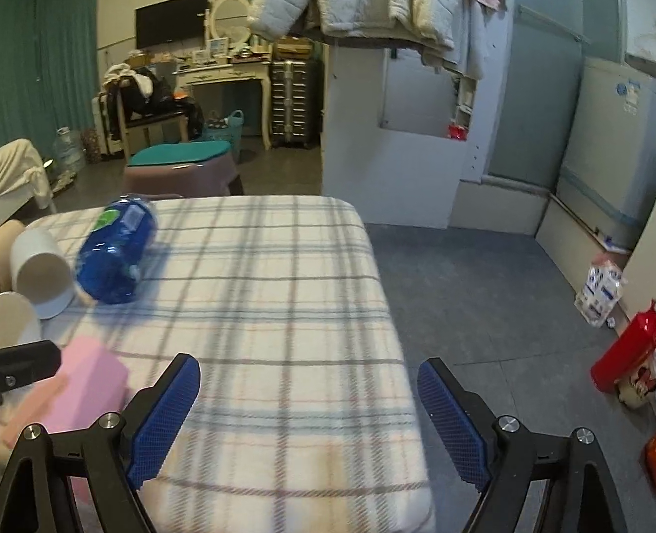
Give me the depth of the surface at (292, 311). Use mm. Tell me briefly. The range from the camera to the surface at (292, 311) is 248 mm.
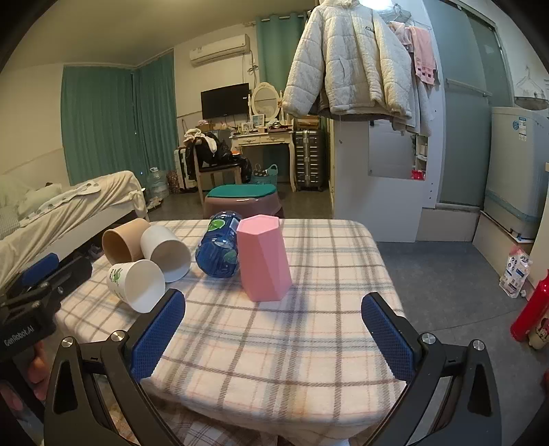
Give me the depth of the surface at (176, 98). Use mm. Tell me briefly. The range from the camera to the surface at (176, 98) is 2594 mm.
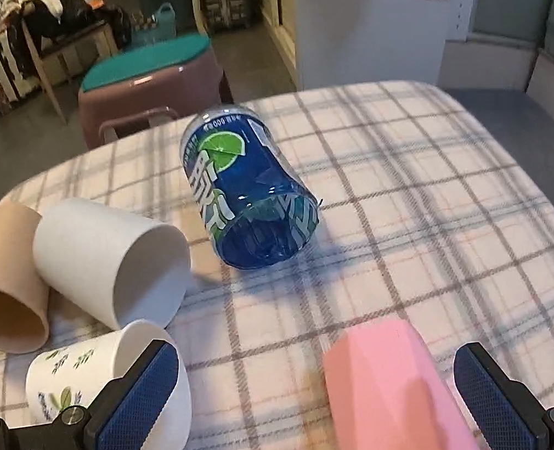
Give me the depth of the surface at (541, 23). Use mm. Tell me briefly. The range from the camera to the surface at (541, 23) is 1018 mm.
